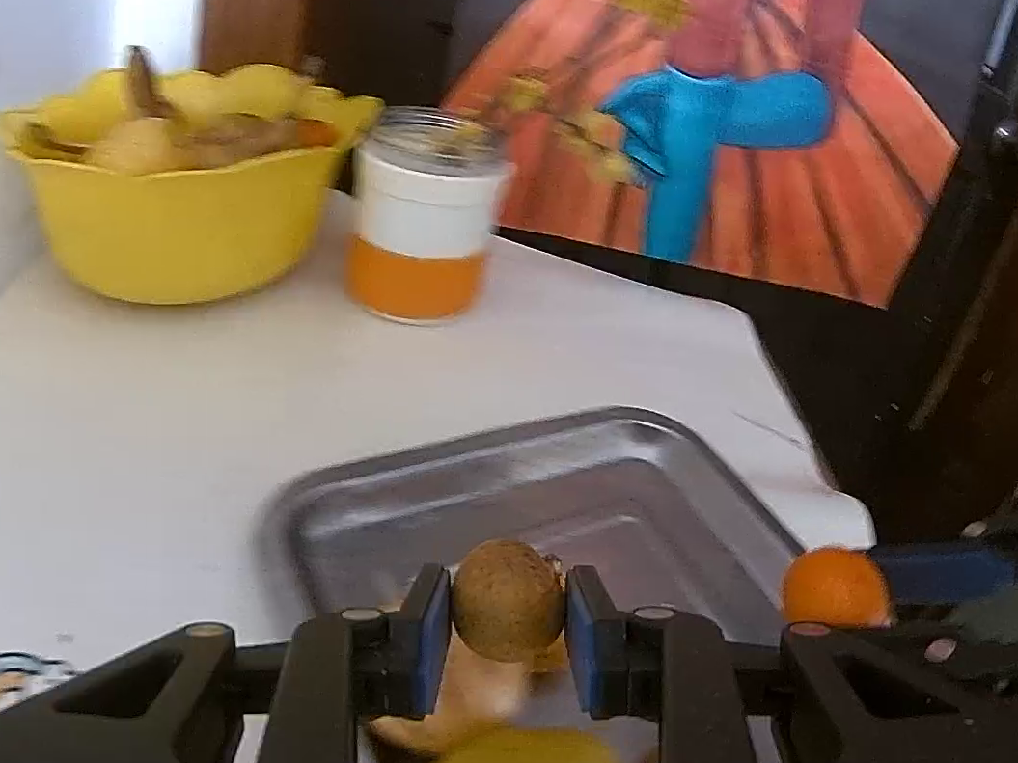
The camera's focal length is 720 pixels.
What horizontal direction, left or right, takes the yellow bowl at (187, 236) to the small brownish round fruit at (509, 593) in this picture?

right

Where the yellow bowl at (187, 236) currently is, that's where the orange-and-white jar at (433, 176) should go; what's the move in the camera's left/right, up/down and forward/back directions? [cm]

11.7 to the left, 3.3 down, 2.7 back

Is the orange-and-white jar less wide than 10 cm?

Yes.

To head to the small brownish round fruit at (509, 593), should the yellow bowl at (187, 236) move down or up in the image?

down

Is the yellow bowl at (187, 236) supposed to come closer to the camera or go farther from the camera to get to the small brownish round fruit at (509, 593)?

closer

